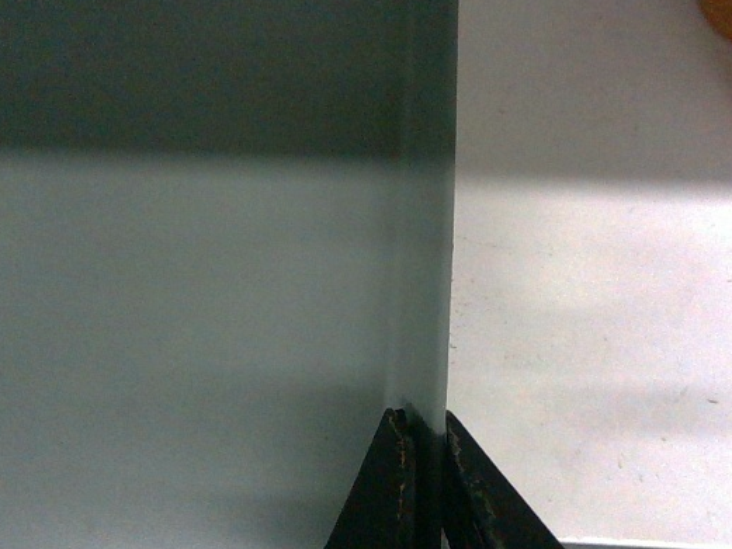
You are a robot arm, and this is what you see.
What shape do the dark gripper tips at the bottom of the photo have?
They are pointed, narrowing towards the top like triangles.

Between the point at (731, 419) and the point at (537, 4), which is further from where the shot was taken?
The point at (537, 4)

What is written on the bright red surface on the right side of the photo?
The surface on the right is whitish, not bright red, and no writing can be seen on it.

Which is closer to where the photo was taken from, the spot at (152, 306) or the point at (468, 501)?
The point at (468, 501)

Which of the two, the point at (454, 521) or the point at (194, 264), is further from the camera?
The point at (194, 264)

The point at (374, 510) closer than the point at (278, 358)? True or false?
True

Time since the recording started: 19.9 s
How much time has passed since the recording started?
19.9 seconds have passed since the recording started.

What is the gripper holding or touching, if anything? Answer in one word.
Panel

